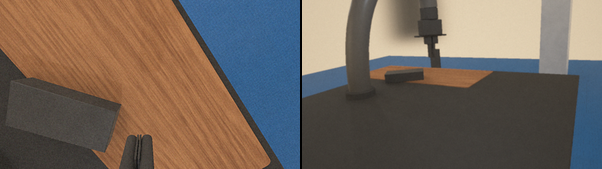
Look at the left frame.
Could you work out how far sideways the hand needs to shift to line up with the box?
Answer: left: 109 mm
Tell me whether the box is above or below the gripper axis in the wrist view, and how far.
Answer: up: 17 mm
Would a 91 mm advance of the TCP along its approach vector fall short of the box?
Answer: no
